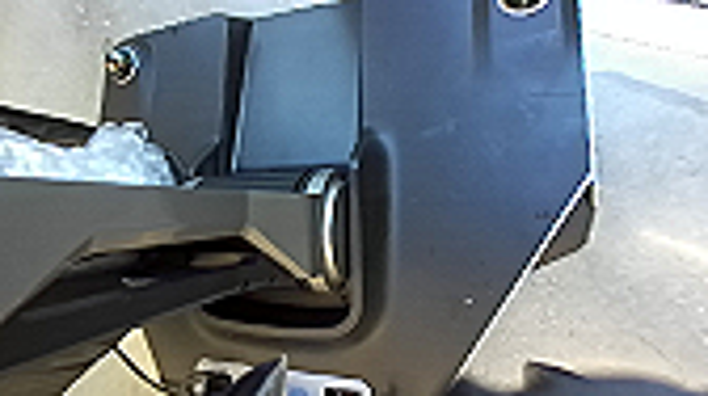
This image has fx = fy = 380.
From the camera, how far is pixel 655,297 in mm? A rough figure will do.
590

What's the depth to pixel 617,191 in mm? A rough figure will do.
602

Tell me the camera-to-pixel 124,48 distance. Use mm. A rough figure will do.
554

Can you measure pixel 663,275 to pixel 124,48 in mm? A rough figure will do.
880

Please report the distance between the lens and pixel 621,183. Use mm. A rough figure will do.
600

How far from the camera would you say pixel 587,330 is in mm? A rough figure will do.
611

